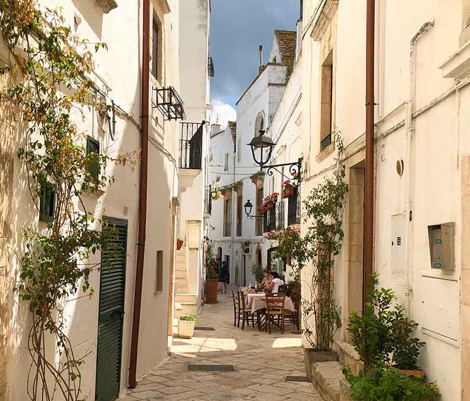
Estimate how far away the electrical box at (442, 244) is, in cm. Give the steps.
Endpoints: (441, 223), (444, 271)
Actual size ≈ 35.8 cm
Size in pixels = √((444 − 441)² + (271 − 223)²) = 48 px
Focal length ≈ 630 px
Distance = focal length × actual size ÷ size in pixels = 630 × 35.8 ÷ 48 = 469.9 cm
